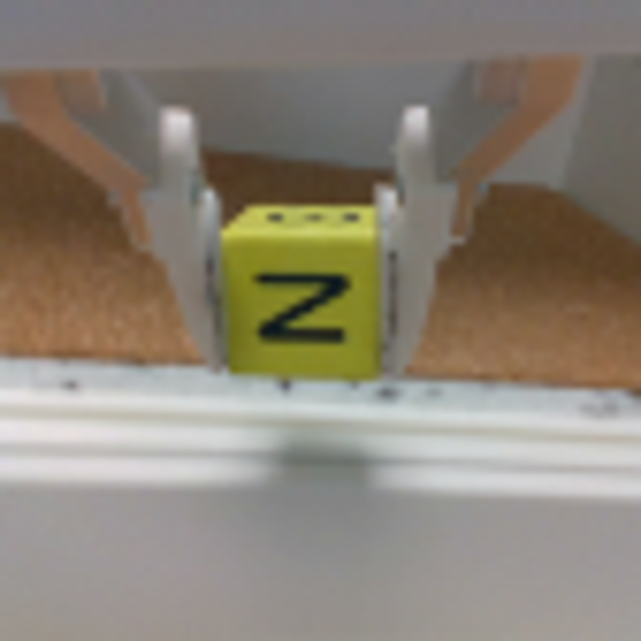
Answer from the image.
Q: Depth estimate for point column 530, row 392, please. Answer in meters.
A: 0.282
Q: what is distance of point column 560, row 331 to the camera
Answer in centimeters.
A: 32.4
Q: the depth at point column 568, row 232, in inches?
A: 18.6
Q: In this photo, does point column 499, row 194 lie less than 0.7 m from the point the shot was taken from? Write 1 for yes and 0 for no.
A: 1
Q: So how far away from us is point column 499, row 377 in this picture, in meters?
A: 0.279
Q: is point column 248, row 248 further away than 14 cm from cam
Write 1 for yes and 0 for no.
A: 1
